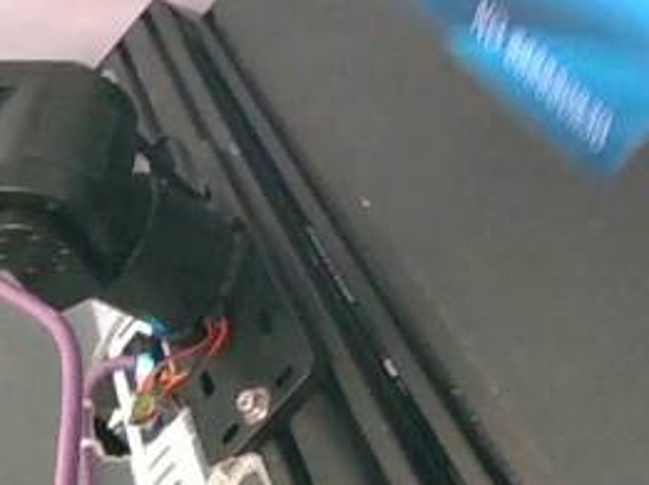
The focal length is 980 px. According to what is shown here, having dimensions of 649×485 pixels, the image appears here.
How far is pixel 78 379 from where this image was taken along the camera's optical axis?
0.465 m

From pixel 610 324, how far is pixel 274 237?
19.0 cm

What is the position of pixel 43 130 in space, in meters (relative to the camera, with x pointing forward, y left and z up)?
(0.381, 0.109, 0.044)

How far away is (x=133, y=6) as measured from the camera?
0.719 metres

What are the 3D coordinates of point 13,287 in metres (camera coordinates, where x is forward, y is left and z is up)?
(0.413, 0.130, -0.018)

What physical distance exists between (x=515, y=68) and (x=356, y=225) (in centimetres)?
29.9

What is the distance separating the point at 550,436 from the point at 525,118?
5.36 inches

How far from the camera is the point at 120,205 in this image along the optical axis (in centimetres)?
39.9

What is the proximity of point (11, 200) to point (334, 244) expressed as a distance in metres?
0.144

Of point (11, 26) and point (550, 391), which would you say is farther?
point (11, 26)

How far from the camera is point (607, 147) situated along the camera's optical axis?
138 mm

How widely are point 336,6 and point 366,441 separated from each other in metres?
0.265

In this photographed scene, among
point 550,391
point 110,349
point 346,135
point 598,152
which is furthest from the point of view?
point 110,349

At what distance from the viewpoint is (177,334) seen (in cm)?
46.3

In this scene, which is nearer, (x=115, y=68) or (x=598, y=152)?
(x=598, y=152)

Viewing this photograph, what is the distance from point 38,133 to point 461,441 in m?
0.198

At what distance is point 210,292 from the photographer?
17.73 inches

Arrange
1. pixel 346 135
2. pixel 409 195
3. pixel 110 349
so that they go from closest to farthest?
pixel 409 195
pixel 346 135
pixel 110 349

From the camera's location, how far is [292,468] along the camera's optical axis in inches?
15.59

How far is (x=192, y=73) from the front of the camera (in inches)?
23.90

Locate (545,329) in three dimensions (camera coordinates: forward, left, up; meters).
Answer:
(0.340, -0.078, -0.030)

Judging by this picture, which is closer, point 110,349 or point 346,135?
point 346,135

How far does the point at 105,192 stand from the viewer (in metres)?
0.388
